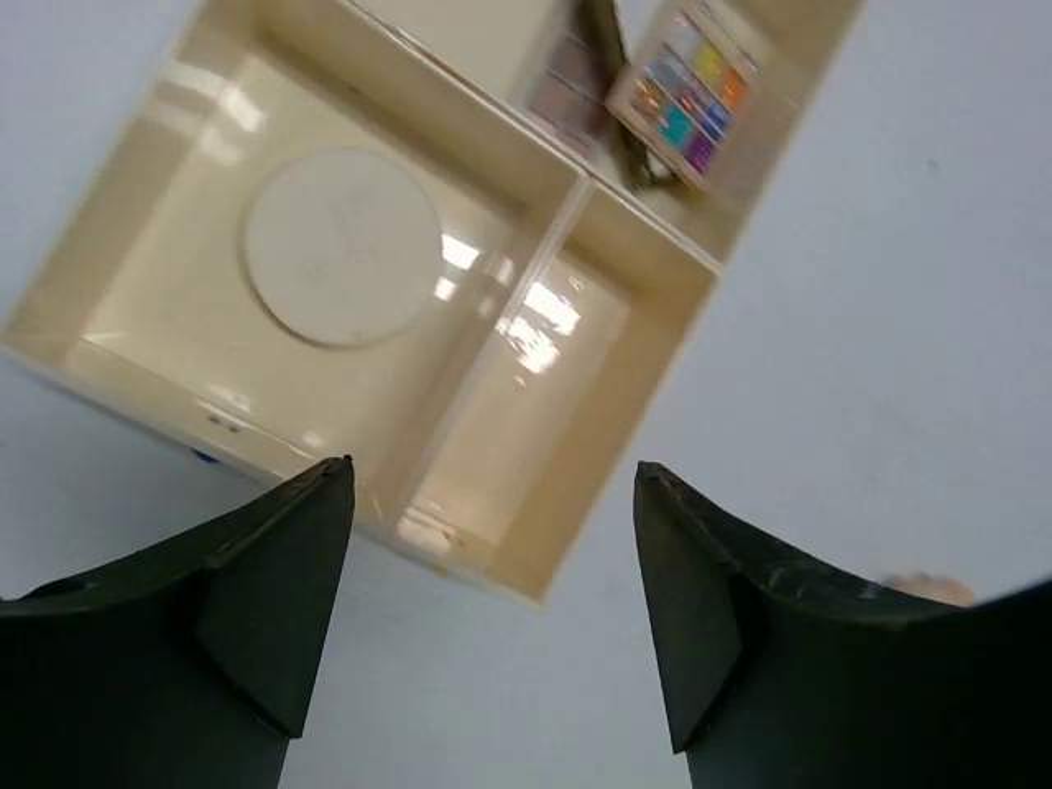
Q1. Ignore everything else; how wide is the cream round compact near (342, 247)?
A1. Approximately 9 cm

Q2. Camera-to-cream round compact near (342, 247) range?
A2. Approximately 29 cm

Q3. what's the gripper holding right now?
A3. nothing, its fingers are open and there's nothing gripped between them.

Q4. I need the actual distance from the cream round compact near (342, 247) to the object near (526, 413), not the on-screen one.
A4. Approximately 12 cm

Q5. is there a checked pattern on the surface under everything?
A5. no, it's plain

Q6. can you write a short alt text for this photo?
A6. a dark two-fingered gripper over a pale surface, with a cream divided tray holding a few items.

